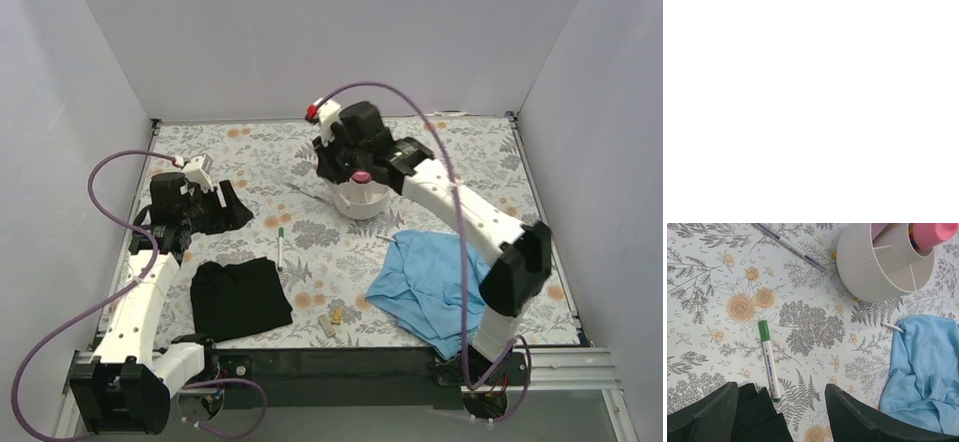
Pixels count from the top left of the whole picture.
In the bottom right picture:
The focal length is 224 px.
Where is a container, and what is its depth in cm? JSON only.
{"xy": [861, 273], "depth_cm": 33.6}
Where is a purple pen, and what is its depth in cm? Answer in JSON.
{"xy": [790, 245], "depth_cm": 34.7}
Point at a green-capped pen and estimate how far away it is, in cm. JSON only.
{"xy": [768, 360], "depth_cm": 32.8}
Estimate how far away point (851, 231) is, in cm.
33.9
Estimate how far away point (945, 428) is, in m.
0.46
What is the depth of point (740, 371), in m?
0.32
